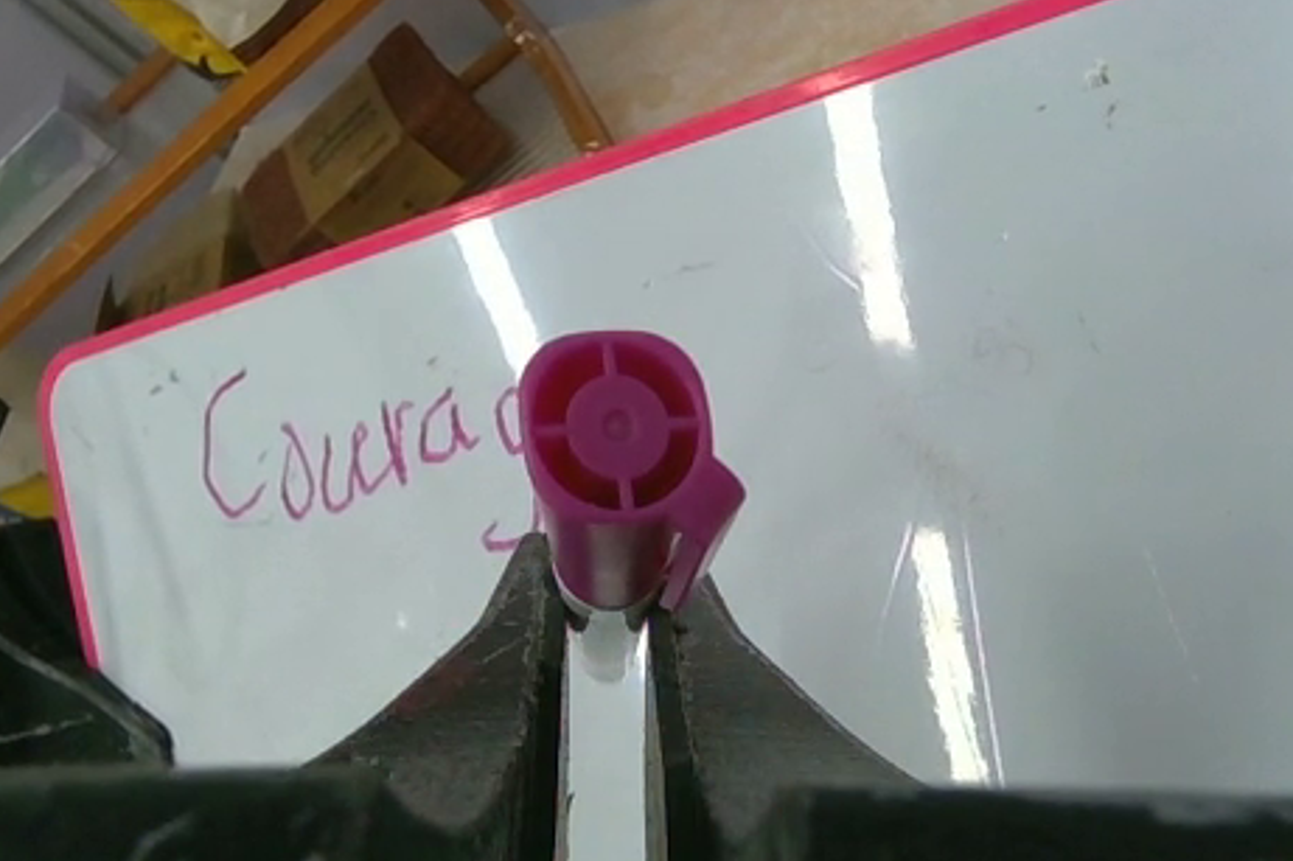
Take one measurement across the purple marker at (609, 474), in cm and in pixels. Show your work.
True size ≈ 1.2 cm
Edges: (537, 495), (710, 445)
Size in pixels = √((710 - 537)² + (495 - 445)²) = 180 px
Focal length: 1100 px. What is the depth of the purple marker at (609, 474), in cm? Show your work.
Depth = focal length × true size / size in pixels = 1100 × 1.2 / 180 = 7.3 cm
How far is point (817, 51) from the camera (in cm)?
55.3
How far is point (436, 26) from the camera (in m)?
0.713
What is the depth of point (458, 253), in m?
0.300
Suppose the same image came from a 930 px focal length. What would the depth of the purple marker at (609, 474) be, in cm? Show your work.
Depth = focal length × true size / size in pixels = 930 × 1.2 / 180 = 6.2 cm
